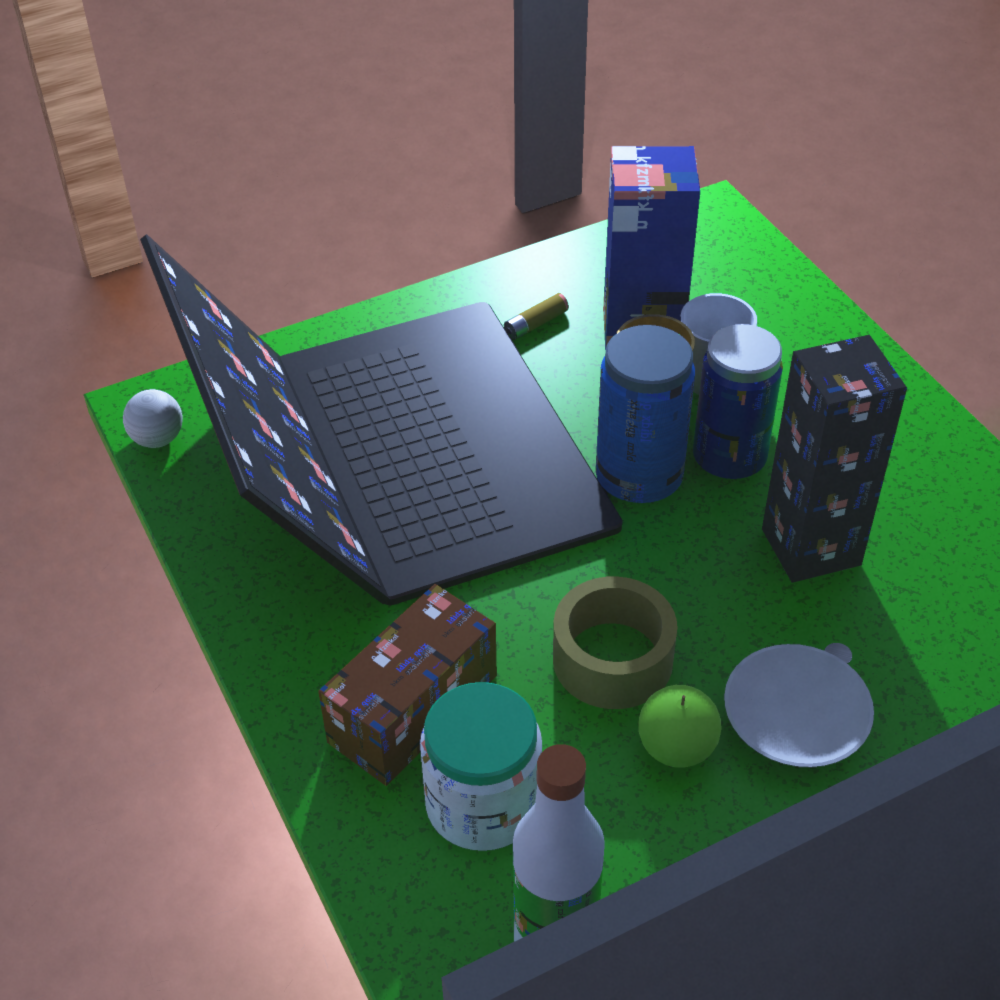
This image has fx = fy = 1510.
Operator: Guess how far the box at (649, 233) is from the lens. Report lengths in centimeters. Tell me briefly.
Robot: Close to 140 cm.
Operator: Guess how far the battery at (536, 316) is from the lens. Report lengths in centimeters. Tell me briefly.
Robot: Close to 153 cm.
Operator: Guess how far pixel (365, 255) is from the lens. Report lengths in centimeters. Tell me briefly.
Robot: Close to 285 cm.
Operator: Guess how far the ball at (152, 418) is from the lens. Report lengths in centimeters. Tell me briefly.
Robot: Close to 139 cm.
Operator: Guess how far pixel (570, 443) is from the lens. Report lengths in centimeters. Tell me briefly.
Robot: Close to 141 cm.
